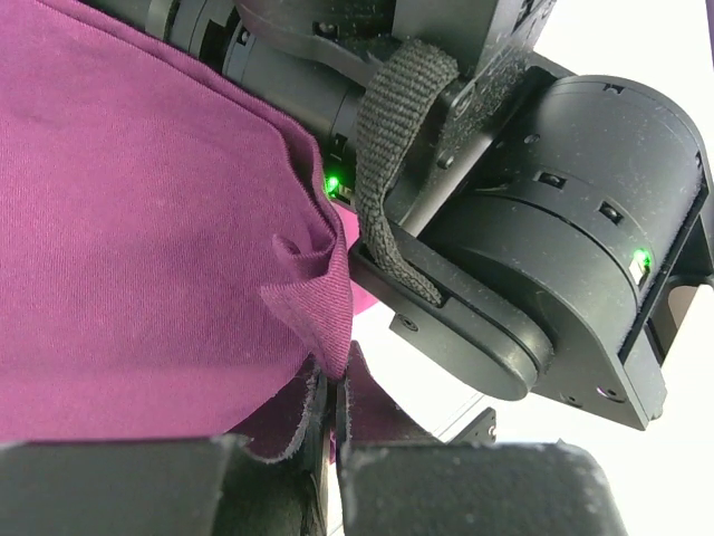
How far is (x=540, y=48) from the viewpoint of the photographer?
51.8cm

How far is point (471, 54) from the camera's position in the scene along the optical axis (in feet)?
0.27

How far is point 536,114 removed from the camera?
0.364ft

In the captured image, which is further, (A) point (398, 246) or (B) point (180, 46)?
(B) point (180, 46)

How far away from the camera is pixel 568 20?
1.788 ft

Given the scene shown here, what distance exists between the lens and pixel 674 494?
0.65 m

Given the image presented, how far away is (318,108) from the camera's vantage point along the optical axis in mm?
110

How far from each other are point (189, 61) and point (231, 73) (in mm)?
17

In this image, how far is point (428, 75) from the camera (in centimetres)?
8.3

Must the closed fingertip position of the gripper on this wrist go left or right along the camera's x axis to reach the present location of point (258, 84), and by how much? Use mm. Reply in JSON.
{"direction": "left", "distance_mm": 20}

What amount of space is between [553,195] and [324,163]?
0.203ft

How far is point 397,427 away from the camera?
0.254 ft

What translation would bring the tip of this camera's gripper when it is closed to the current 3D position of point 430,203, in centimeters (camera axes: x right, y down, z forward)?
(2.5, -4.2, -3.6)

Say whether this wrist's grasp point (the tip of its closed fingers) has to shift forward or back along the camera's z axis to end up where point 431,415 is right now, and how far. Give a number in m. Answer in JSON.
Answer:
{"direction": "forward", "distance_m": 0.402}

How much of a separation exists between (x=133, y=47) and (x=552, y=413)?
788 mm

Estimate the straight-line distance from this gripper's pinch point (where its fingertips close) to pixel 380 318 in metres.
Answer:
0.29

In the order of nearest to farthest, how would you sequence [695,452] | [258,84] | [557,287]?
[557,287], [258,84], [695,452]

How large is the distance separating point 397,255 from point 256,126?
66mm

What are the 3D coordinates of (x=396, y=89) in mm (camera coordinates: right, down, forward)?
(6, -36, 85)

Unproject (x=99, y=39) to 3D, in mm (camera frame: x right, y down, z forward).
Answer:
(-84, -74, 137)

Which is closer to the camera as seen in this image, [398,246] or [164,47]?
[398,246]

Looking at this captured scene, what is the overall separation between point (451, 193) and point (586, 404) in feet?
0.23

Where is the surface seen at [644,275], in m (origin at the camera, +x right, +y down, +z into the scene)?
(0.063, 0.001, 0.097)

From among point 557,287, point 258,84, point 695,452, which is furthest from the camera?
point 695,452

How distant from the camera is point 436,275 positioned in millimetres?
98

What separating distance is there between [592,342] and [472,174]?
0.162 feet
